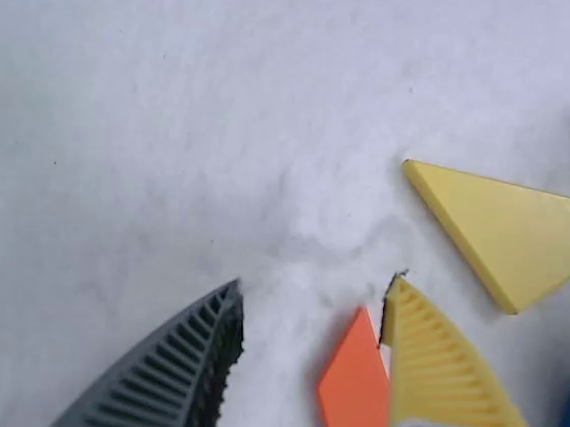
Q1. Tell me how far it is between the point at column 565, row 56 and the point at column 343, row 377. [cm]
A1. 14.5 cm

Q2. Which has the larger distance to the camera, the point at column 343, row 377 or the point at column 565, row 56?
A2. The point at column 565, row 56

Q3. Has the point at column 12, row 400 got more than 30 cm of space between it and the camera? Return a boolean.
A3. False

Q4. Who is nearer to the camera, the point at column 434, row 393 or the point at column 221, row 90?
A4. The point at column 434, row 393

Q5. Report the depth value at the point at column 550, row 122. [cm]
A5. 17.7 cm

